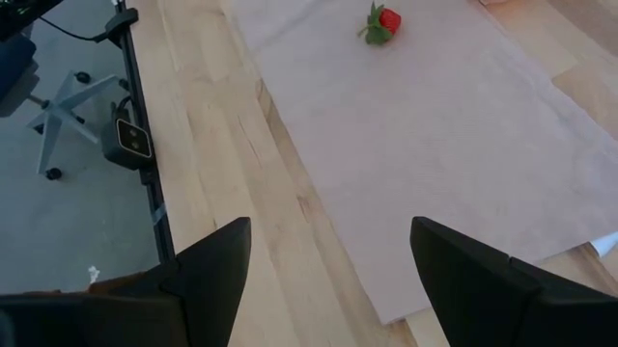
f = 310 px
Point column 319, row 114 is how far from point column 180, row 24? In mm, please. It comes to 282 mm.
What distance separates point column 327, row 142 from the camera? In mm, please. Looks like 324 mm.
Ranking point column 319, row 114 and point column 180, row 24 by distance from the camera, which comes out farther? Point column 180, row 24 is deeper.
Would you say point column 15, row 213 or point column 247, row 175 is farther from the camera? Point column 15, row 213 is further away.
